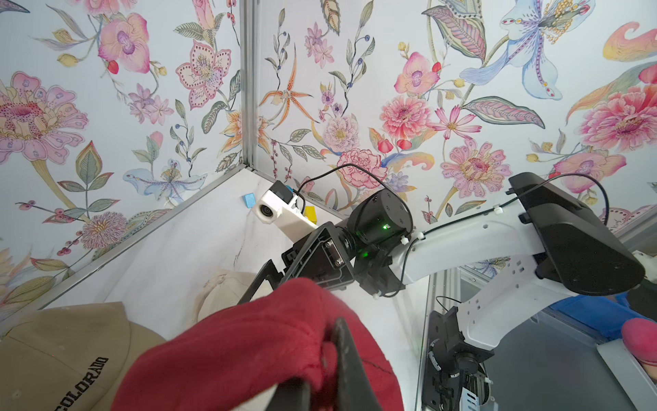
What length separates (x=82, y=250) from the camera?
503 millimetres

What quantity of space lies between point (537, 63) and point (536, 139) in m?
0.15

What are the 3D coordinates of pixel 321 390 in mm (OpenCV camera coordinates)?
(-1, 52, 67)

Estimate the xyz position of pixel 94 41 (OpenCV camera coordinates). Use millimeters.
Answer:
(-396, -255, 394)

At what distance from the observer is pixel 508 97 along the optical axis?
1.621 ft

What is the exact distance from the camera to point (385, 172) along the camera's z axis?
0.70 meters

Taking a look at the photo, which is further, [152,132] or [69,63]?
[152,132]

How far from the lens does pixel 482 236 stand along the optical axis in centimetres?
28.2

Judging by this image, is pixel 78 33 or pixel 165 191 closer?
pixel 78 33

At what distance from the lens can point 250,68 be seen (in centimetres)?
70.2

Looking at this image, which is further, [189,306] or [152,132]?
[152,132]

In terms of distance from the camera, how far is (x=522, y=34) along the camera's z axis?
0.44 meters

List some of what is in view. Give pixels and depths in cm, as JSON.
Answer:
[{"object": "tan cap", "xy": [70, 348], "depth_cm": 33.7}]

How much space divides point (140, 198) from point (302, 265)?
1.879 ft

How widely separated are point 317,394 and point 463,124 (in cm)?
63.2

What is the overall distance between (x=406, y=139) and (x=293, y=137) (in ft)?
1.19

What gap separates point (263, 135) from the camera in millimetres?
833

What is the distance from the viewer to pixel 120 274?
501mm
